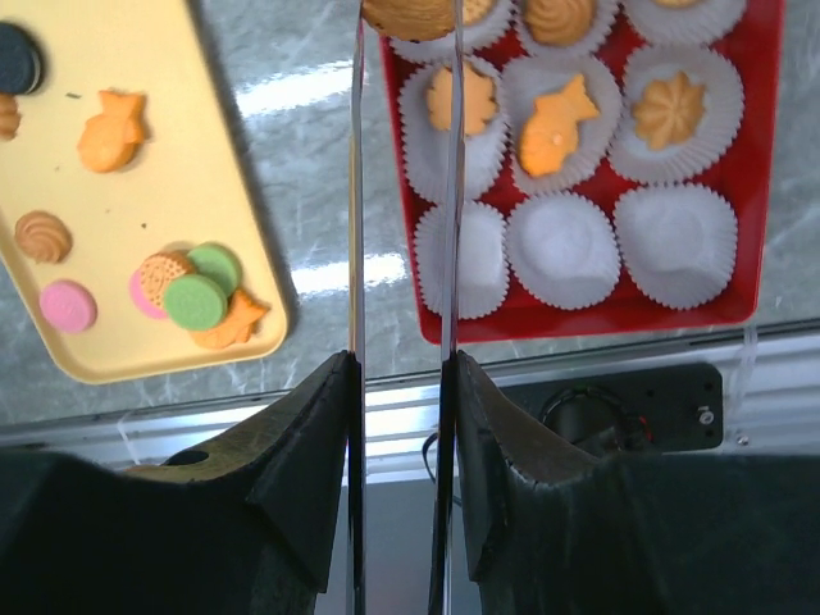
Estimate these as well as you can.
> Is my hand nearer to the fish cookie at <551, 137> or to the brown round cookie at <41, 233>?
the fish cookie
> How far forward of the tool tip is the red box at <750, 45>, along the tool axis? A rough figure will do. Don't use digits.
eight inches
> State whether the orange cookie at <160, 268> appears left or right of the gripper.
left
> In the left-right direction, how far is the red box at <750, 45> from the fingers? A rough figure will do. Don't use digits.
right by seven inches
> In gripper-forward terms, how far away is the orange cookie at <160, 268> from the tips? A rough figure will do. Don't use digits.
seven inches
